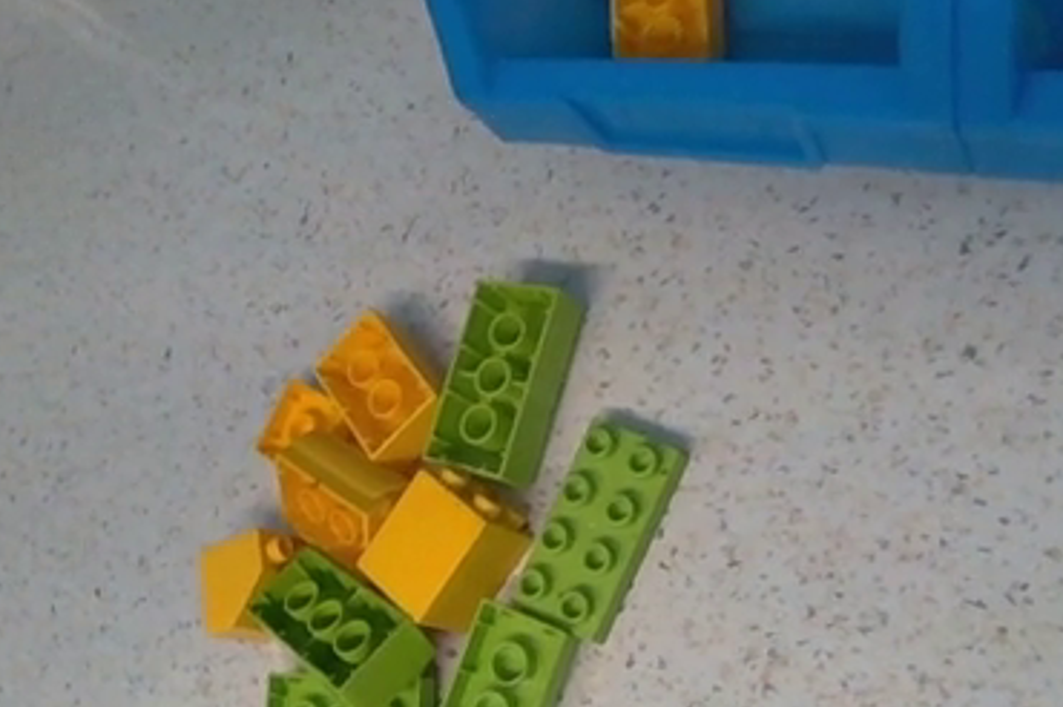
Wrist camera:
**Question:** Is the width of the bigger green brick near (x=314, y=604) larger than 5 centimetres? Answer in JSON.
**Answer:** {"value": false}

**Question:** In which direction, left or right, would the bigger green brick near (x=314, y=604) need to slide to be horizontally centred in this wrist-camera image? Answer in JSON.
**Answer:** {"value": "right"}

